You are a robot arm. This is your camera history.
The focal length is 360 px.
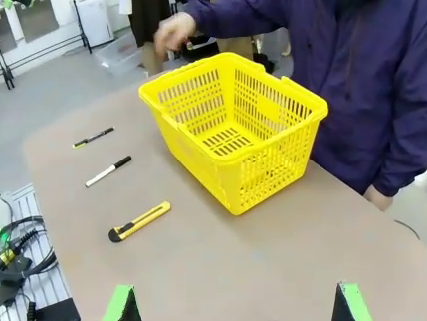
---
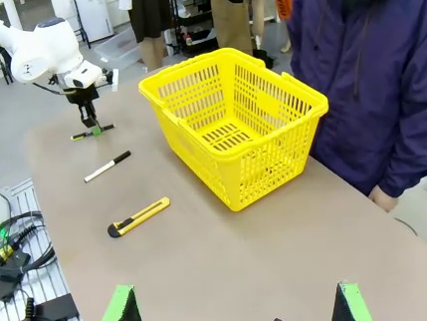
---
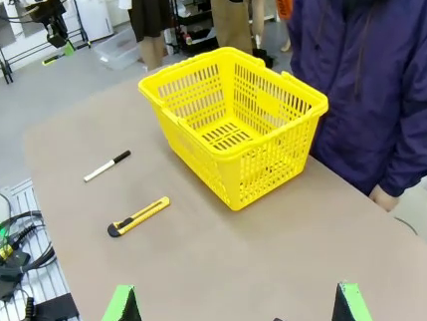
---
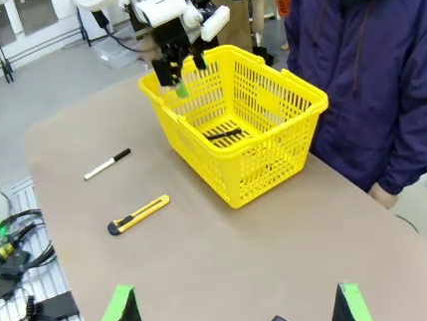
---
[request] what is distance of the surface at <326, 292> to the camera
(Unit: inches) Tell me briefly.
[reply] Close to 21.9 in.
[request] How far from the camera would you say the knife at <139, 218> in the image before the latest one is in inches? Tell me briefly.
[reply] The knife at <139, 218> in the image before the latest one sits about 28.6 in away.
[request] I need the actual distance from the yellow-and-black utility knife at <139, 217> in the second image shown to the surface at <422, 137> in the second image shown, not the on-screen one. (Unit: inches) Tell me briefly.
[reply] Approximately 23.6 in.
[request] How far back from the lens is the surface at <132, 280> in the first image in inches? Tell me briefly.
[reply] It's 25.0 in away.
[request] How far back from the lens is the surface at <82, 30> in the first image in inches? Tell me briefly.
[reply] It's roughly 152.6 in from the lens.
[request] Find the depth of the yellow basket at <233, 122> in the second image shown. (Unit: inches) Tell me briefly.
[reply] It's about 37.0 in away.
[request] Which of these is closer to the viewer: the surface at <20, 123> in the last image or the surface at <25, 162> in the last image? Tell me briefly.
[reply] The surface at <25, 162> in the last image sits closer.
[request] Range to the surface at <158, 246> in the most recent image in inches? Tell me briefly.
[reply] About 26.6 in from the camera.
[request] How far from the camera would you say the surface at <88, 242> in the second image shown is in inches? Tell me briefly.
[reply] Its depth is about 27.9 in.
